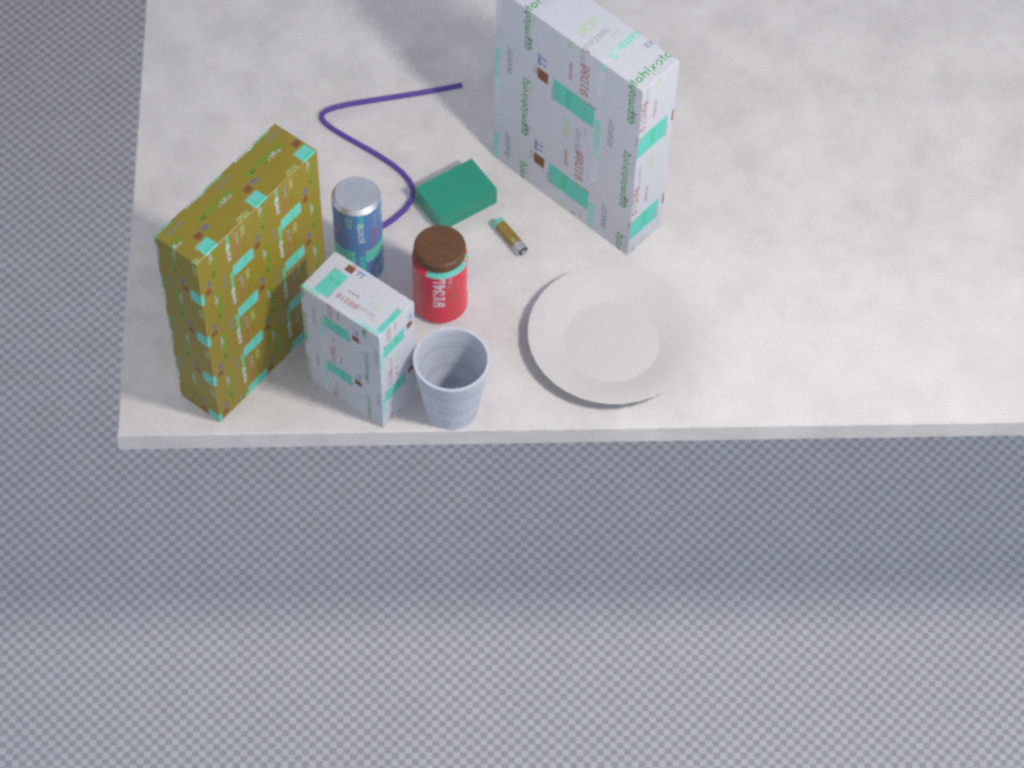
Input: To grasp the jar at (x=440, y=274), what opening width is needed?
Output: About 0.06 meters, judging by the image.
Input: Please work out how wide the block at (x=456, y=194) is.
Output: Looks like 0.06 meters.
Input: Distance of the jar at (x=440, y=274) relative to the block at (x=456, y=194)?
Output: I get 0.17 meters.
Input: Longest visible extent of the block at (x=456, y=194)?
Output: Probably 0.08 meters.
